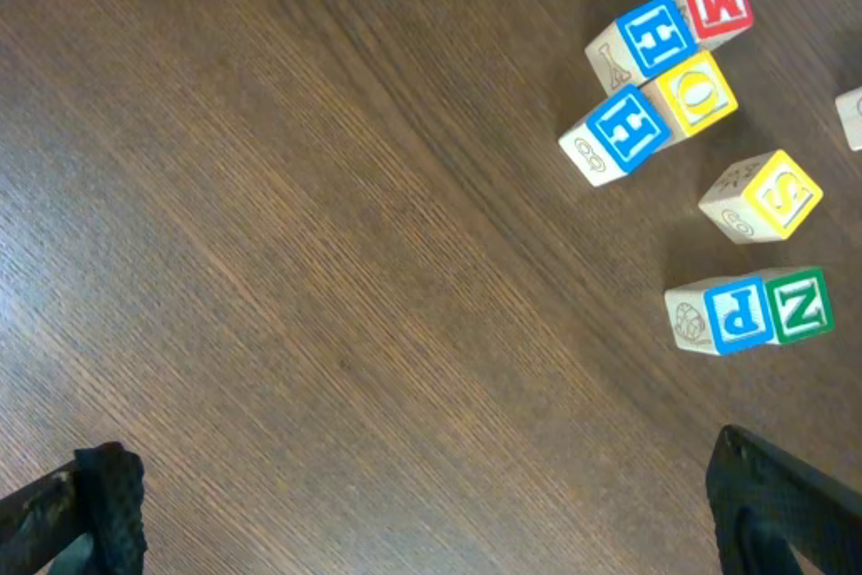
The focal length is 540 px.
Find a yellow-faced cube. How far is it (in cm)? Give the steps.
Pixel: (765, 194)
Endpoints: (730, 167), (794, 231)
Size in the image = sqrt((794 - 730)^2 + (231 - 167)^2) = 91 px
Actual size: about 4.2 cm
Distance from the camera = focal length * actual size / size in the image = 540 * 4.2 / 91 = 24.9 cm
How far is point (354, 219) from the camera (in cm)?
25.2
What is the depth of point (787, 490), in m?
0.072
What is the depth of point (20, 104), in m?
0.236
